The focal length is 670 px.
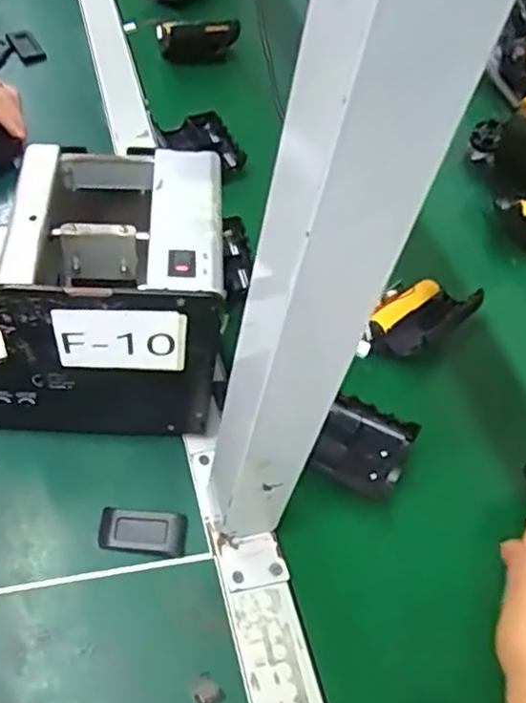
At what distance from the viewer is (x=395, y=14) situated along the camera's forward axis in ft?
0.568

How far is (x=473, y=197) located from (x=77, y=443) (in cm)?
47.3

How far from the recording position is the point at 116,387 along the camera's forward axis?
0.412 meters

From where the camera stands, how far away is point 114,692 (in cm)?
35.8

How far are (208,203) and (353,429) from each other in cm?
18.9

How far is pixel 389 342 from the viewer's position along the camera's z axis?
0.531 metres

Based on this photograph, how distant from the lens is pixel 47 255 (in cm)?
40.1

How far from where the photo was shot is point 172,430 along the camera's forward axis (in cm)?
45.5

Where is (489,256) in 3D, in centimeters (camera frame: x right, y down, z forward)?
(19.6, -8.1, 65.4)

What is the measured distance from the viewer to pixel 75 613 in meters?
0.379

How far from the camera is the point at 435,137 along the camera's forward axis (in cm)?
20.9

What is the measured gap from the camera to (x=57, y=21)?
84.5 centimetres

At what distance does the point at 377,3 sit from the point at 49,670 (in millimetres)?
358

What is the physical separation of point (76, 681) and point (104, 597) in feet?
0.167

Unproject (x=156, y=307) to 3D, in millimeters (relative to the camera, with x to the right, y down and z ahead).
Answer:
(-61, -22, 358)

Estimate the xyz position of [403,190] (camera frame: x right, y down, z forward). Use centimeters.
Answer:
(4.1, -4.9, 22.5)
